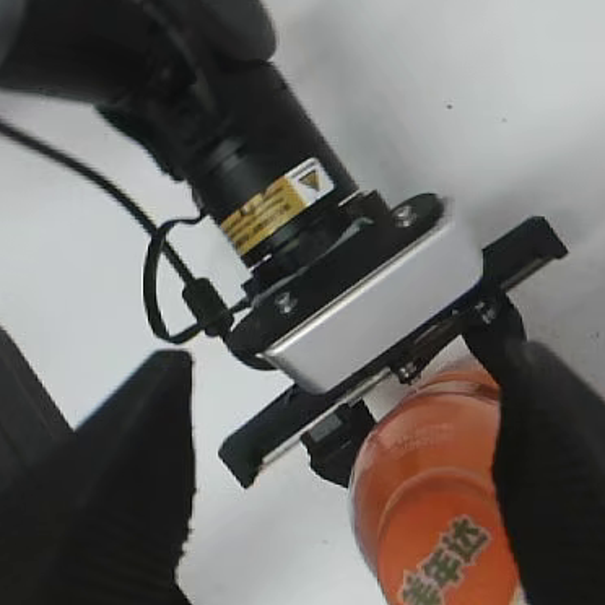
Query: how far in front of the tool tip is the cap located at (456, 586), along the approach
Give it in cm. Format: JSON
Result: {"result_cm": 1.6}
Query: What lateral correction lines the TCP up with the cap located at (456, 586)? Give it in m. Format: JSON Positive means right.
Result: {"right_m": 0.022}
